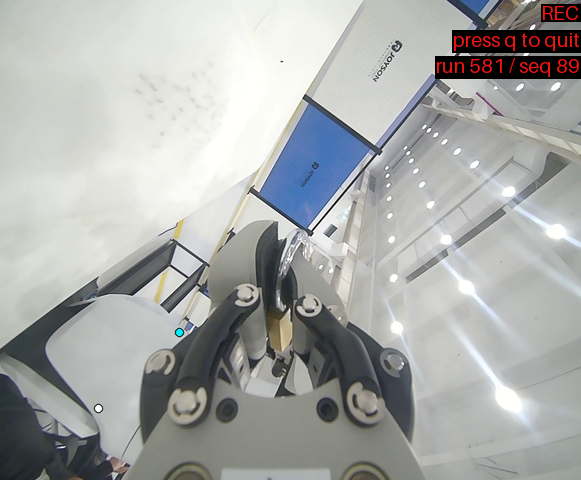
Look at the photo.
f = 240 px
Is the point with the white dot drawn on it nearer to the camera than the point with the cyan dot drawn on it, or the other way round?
the point with the white dot drawn on it

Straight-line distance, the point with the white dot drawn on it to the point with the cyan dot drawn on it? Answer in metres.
~0.19 m

